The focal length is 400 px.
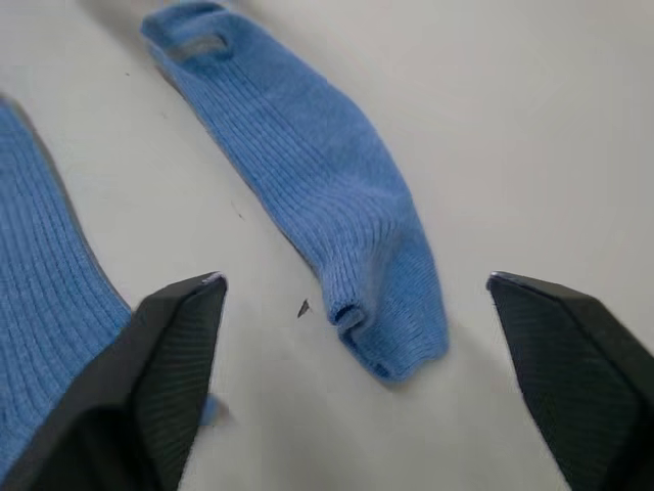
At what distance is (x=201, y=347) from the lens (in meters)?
0.08

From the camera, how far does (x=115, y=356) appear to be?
0.203 feet

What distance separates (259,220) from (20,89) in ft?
0.43

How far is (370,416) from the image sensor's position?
0.13 m

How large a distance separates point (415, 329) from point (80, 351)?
0.11 metres

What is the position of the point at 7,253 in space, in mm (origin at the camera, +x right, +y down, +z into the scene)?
(-110, 3, 135)

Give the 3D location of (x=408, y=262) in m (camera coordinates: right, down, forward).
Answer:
(0.030, 0.007, 0.150)

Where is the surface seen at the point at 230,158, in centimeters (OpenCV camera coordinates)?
(-4.2, -3.7, 17.3)

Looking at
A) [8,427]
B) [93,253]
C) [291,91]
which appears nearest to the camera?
[8,427]

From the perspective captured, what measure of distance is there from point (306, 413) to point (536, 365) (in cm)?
7.2

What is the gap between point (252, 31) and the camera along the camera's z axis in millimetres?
199

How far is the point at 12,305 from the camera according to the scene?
126 mm

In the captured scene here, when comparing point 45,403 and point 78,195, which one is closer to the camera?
point 45,403

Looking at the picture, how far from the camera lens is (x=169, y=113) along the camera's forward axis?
0.18 metres

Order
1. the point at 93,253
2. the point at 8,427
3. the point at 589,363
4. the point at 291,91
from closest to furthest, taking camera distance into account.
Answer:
1. the point at 589,363
2. the point at 8,427
3. the point at 93,253
4. the point at 291,91

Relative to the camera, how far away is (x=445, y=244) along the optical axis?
0.531 ft

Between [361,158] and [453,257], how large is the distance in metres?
0.06

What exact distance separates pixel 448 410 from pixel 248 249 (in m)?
0.09

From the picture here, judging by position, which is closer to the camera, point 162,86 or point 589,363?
point 589,363

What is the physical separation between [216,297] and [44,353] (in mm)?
68

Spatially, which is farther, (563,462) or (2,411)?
(2,411)

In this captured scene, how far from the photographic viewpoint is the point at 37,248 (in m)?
0.14

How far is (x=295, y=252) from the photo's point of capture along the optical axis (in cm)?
15.4
